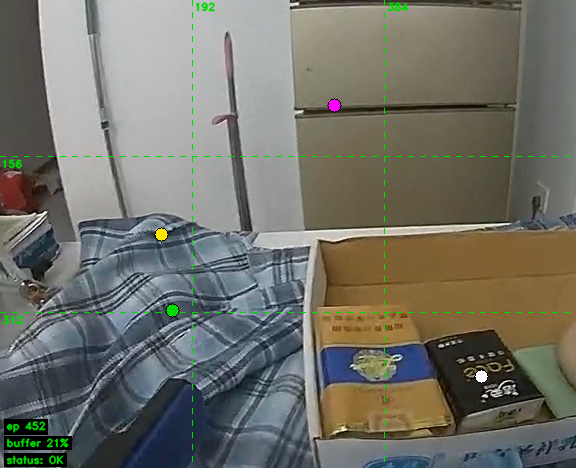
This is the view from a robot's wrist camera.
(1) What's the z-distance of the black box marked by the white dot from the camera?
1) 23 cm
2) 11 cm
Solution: 1)
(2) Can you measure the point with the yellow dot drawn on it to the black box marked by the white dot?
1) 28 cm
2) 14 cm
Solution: 1)
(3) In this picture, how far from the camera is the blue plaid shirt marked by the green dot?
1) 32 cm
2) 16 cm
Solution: 1)
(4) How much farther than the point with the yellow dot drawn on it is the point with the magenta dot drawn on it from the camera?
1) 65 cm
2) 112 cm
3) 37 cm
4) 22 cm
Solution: 1)
